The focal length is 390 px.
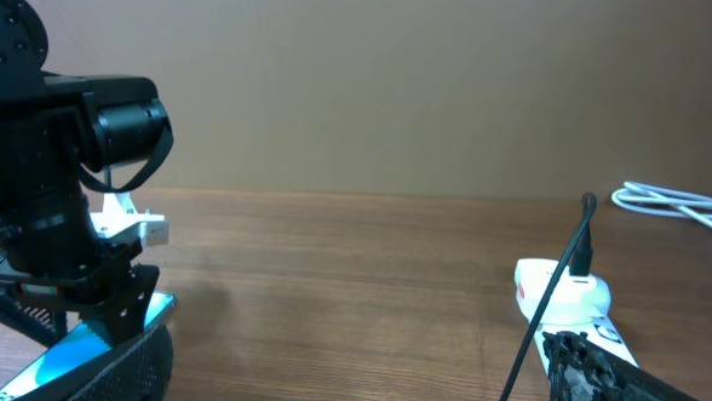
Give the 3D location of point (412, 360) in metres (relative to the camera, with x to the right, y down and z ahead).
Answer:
(0.047, 0.134, 0.326)

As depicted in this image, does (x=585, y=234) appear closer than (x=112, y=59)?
Yes

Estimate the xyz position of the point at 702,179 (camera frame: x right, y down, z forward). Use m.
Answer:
(0.523, -0.031, 0.578)

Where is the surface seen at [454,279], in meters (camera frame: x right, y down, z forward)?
(0.109, 0.087, 0.429)

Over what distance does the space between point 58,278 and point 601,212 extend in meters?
0.645

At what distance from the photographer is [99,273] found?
0.274 meters

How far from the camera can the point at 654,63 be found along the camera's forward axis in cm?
52.2

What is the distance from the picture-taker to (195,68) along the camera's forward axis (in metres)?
0.606

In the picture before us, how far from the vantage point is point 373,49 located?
563 millimetres

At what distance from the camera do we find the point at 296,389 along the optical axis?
11.92 inches

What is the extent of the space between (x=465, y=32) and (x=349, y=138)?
22.6 centimetres

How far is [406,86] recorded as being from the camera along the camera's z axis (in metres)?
0.578

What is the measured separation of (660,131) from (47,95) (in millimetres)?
706

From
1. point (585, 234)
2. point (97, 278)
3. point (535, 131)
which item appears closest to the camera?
point (97, 278)

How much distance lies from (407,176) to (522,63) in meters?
0.232

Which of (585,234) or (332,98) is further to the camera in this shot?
(332,98)

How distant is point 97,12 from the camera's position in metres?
0.588

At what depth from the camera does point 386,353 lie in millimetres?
334

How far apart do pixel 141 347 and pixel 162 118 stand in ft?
0.911

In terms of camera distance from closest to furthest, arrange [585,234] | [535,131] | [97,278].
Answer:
[97,278] < [585,234] < [535,131]

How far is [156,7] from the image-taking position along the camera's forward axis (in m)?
0.575

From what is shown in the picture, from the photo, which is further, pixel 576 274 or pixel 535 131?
pixel 535 131

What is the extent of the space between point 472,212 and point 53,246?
1.612 feet
